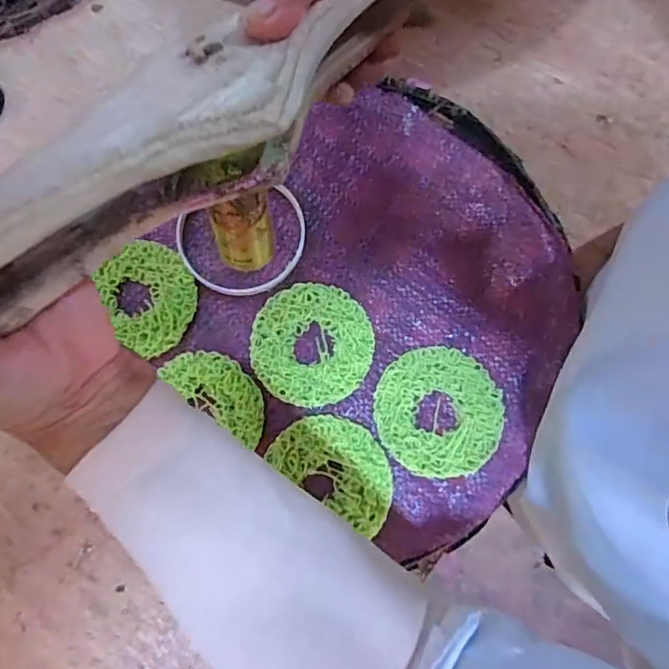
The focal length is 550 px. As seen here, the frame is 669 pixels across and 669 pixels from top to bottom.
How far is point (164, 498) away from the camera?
0.231m

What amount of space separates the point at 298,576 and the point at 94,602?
19.4 cm

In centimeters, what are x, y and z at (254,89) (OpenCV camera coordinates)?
(-3.1, -9.6, 20.6)

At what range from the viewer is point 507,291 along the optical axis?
0.383 m

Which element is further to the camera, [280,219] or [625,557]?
[280,219]

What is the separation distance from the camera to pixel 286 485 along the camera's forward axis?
26.6 centimetres

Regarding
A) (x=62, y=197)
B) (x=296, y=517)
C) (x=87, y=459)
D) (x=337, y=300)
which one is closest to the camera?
(x=62, y=197)

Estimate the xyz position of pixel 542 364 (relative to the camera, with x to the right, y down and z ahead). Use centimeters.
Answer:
(13.5, 1.8, 37.4)

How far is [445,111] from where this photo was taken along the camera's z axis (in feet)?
1.305

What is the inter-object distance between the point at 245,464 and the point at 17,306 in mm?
120

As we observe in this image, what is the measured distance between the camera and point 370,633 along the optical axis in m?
0.246

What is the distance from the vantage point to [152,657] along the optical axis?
1.166 ft

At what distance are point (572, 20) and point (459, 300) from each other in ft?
0.834

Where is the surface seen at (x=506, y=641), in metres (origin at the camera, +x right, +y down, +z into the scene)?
(0.068, 0.121, 0.240)

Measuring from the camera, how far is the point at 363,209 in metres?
0.392

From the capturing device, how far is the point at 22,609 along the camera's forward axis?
35.8 cm

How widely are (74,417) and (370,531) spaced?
199 mm

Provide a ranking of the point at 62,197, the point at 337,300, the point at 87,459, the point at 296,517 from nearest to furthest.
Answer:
the point at 62,197
the point at 87,459
the point at 296,517
the point at 337,300

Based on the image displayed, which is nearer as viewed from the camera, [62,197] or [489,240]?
[62,197]

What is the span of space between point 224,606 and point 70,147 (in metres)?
0.187

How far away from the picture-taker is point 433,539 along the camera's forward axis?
1.168ft

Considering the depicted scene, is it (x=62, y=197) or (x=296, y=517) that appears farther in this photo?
(x=296, y=517)

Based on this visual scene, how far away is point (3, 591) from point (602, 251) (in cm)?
45.8
